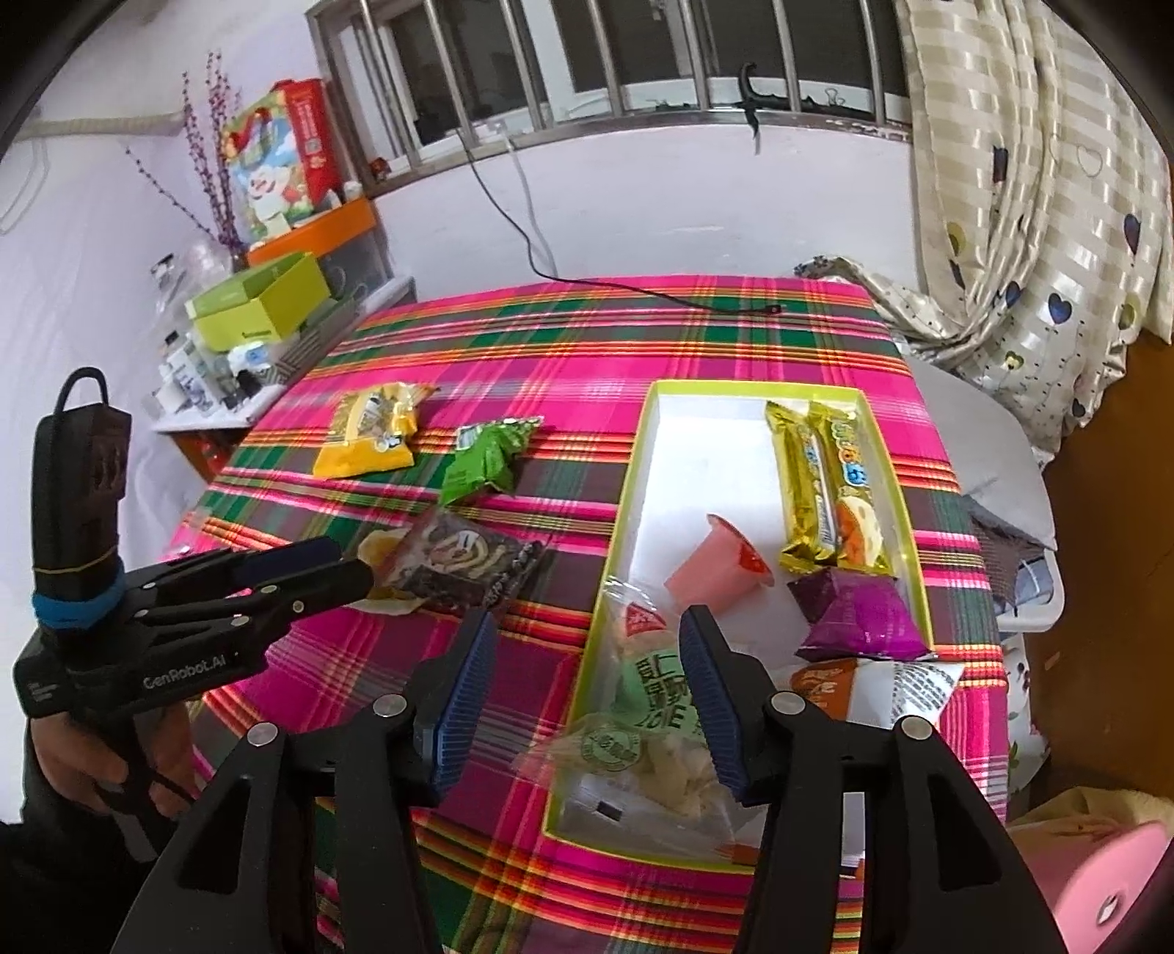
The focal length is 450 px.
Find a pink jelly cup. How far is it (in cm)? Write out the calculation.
Pixel: (723, 568)
Endpoints: (675, 601), (749, 543)
Apparent span = √((749 − 675)² + (601 − 543)²) = 94 px
Actual span ≈ 4.4 cm
Depth = focal length × actual span / apparent span = 450 × 4.4 / 94 = 21.1 cm
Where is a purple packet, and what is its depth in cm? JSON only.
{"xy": [866, 617], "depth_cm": 15.5}
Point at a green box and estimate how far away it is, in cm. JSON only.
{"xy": [271, 316], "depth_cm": 54.6}
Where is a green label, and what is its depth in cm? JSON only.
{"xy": [613, 750], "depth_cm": 13.6}
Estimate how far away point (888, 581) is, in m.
0.167
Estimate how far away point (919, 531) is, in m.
0.220
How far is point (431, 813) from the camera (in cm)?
17.3
